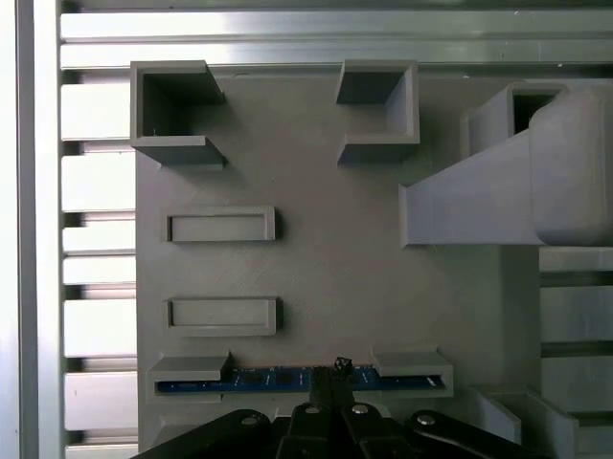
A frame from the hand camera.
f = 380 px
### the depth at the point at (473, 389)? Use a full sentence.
The camera sees the point at (473, 389) at a depth of 20.3 cm.

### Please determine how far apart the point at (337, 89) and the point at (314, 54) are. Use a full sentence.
The segment joining the point at (337, 89) and the point at (314, 54) has a length of 3.5 cm.

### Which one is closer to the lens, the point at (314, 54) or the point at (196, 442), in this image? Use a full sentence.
Measured from the camera, the closer of the point at (314, 54) and the point at (196, 442) is the point at (196, 442).

